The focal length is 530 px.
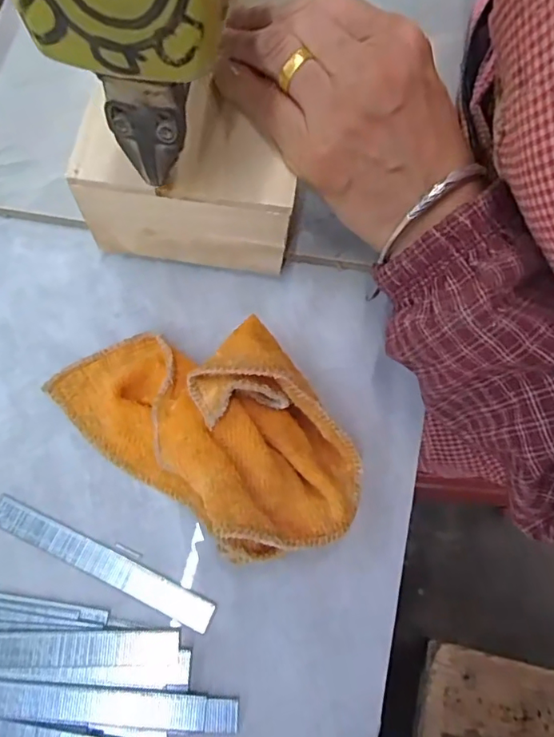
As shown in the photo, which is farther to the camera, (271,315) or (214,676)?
(271,315)

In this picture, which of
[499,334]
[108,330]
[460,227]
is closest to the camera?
[499,334]

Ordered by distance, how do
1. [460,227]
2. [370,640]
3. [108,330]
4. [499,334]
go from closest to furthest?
[499,334] → [460,227] → [370,640] → [108,330]

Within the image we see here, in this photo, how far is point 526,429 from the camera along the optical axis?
0.210m

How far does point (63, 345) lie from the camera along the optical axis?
27.5 centimetres

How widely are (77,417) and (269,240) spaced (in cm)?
13.0

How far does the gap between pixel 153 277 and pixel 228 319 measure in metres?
0.049

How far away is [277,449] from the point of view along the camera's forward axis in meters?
0.242

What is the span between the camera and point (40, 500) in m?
0.250

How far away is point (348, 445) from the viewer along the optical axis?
0.828 feet

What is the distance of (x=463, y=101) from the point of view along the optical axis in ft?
1.047

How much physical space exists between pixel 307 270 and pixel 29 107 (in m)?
0.197

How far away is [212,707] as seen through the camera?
230 millimetres

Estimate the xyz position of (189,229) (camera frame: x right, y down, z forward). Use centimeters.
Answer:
(-4.3, -6.8, 25.4)

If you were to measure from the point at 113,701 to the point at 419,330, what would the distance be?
0.204 m

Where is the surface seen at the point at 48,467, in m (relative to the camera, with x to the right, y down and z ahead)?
(-0.113, 0.049, 0.254)

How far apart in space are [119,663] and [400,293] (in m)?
0.205

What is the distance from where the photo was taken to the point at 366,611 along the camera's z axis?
25.3cm

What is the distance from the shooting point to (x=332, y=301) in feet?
0.972

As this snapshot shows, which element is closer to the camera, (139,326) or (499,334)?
(499,334)

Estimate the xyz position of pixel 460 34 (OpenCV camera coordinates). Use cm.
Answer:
(11.8, -21.7, 34.4)

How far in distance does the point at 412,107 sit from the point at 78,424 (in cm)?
20.8

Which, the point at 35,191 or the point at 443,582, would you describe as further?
the point at 443,582
